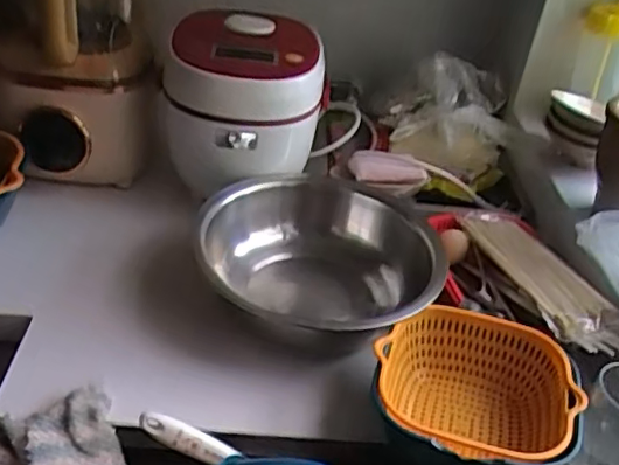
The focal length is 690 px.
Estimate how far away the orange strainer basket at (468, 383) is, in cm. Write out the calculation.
Edge pixels: (373, 349), (587, 406)
Real size ≈ 21.1 cm
Size in the image = √((587 − 373)² + (406 − 349)²) = 221 px
Depth = focal length × real size / size in the image = 690 × 21.1 / 221 = 65.9 cm
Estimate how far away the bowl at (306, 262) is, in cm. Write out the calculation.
Edge pixels: (195, 234), (448, 270)
Real size ≈ 30.1 cm
Size in the image = √((448 − 195)² + (270 − 234)²) = 256 px
Depth = focal length × real size / size in the image = 690 × 30.1 / 256 = 81.1 cm
